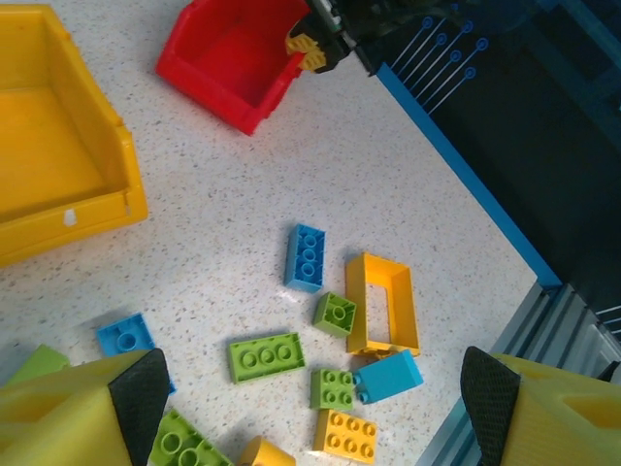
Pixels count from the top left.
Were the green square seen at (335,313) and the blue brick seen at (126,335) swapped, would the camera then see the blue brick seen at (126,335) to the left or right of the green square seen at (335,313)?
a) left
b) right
b
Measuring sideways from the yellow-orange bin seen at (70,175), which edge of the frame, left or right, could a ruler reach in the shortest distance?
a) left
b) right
a
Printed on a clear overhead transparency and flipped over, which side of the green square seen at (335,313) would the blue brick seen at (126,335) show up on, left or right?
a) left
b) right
b
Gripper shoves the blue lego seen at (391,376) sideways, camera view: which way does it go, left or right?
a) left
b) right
b
